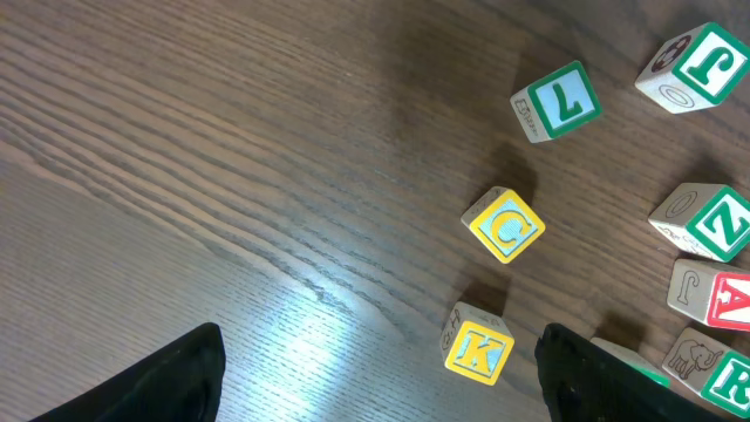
**Question:** After rotating the picture a whole turn, is the yellow-faced cube at (500, 220) on the left or right of the light-wood cube at (701, 217)?
(A) left (B) right
**Answer:** (A) left

**Question:** If the photo were rotated 180 degrees, would the light-wood cube at (701, 217) be to the left or right of the yellow-faced cube at (500, 220)?
(A) left (B) right
**Answer:** (A) left

